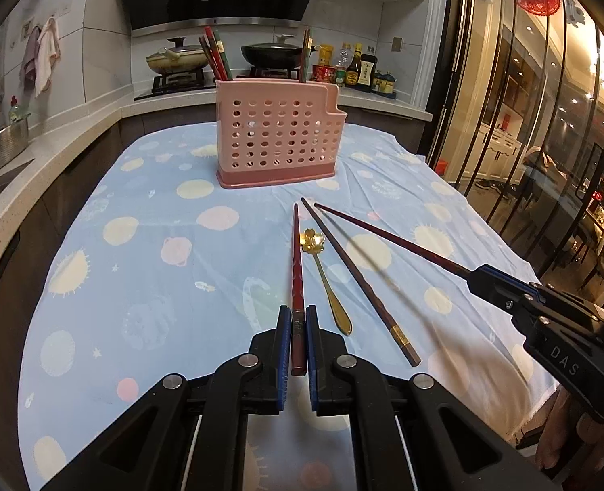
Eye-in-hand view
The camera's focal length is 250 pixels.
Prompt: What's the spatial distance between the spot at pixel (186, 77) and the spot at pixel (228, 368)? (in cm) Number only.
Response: 116.9

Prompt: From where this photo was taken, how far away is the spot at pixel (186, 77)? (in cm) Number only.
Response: 81.0

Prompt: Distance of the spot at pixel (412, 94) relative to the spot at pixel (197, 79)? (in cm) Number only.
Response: 103.9

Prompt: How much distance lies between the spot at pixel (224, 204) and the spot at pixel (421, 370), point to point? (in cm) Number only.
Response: 27.5

